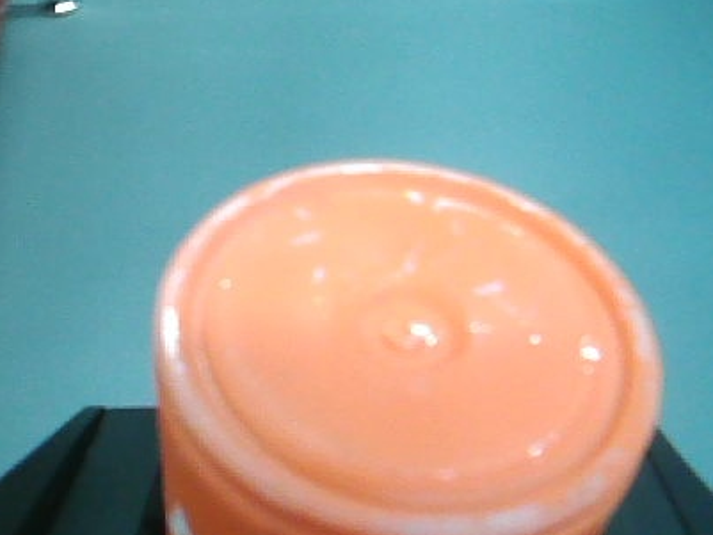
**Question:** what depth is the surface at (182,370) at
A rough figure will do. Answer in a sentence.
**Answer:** The picture puts the surface at (182,370) at a depth of 0.09 meters.

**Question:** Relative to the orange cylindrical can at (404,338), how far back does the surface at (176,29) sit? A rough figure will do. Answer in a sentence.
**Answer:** The surface at (176,29) sits deeper in the scene than the orange cylindrical can at (404,338), by 1.85 meters.

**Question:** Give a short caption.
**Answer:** Close-up of a shiny orange cylinder over teal

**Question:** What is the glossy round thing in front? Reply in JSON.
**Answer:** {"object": "orange cylindrical object, possibly a container"}

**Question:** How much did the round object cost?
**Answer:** Can't tell from the photo

